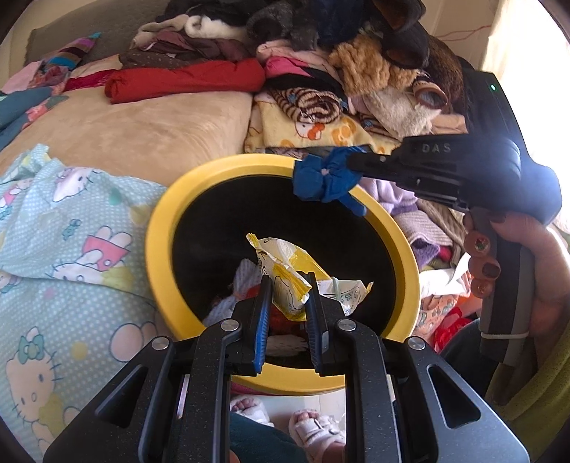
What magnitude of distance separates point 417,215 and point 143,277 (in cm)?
57.0

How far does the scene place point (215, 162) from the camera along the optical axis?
24.4cm

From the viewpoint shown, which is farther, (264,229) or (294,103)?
(294,103)

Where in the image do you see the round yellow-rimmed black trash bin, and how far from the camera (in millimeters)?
(161, 230), 165 millimeters

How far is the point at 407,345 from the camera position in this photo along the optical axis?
6.3 centimetres

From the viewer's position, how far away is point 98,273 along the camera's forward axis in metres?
0.143

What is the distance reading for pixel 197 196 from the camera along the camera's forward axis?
224 millimetres

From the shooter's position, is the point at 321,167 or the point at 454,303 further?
the point at 454,303

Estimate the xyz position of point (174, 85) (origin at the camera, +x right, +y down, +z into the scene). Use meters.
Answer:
(-0.317, -0.418, 0.493)

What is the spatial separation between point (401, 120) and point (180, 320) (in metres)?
0.752

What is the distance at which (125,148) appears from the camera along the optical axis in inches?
11.58

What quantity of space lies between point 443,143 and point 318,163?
12.9 centimetres

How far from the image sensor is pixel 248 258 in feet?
1.269

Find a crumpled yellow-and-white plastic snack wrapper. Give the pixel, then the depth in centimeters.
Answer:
(286, 264), 12.5 centimeters

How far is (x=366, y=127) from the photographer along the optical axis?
0.693 m

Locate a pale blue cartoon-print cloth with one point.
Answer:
[65, 252]

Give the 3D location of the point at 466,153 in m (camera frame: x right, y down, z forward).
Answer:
(0.106, -0.045, 0.094)

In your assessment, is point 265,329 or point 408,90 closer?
point 265,329

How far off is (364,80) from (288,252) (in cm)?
65.9

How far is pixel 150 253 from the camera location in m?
0.145
